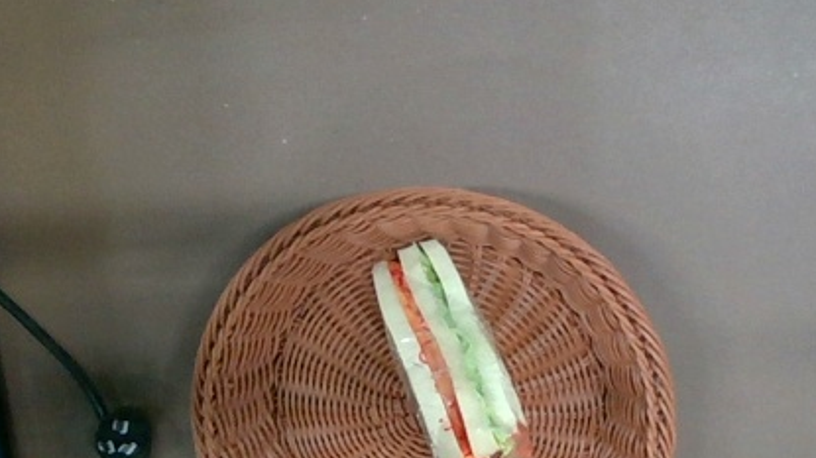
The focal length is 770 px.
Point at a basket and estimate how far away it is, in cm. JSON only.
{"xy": [305, 449], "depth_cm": 50.8}
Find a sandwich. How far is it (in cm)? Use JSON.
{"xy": [447, 368], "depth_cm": 40.6}
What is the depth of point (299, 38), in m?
0.468
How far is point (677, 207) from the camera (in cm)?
47.4
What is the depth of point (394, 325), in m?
0.436
